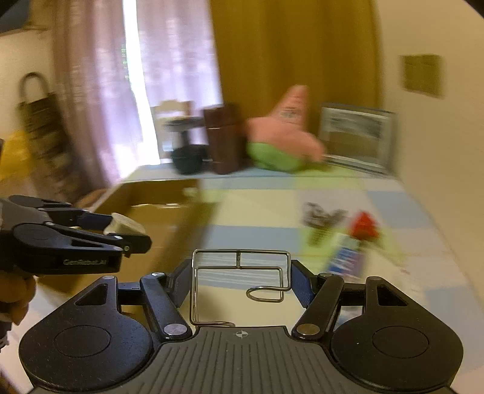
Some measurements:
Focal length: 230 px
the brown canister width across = 0.108 m
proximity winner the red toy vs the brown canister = the red toy
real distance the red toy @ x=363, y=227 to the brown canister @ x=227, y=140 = 0.424 m
